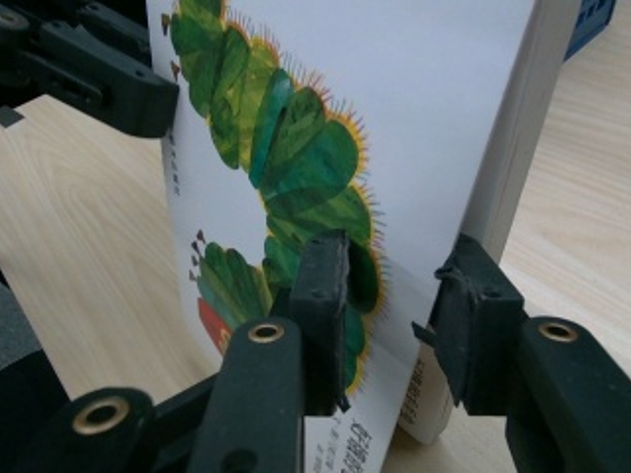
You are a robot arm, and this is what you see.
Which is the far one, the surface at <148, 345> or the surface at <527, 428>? surface at <148, 345>
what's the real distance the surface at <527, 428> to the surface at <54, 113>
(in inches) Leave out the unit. 20.0
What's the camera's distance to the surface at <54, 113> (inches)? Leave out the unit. 17.7
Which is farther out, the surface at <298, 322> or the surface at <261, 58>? surface at <261, 58>
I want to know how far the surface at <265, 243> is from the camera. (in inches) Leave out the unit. 5.6
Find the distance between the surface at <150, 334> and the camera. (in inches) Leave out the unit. 9.7
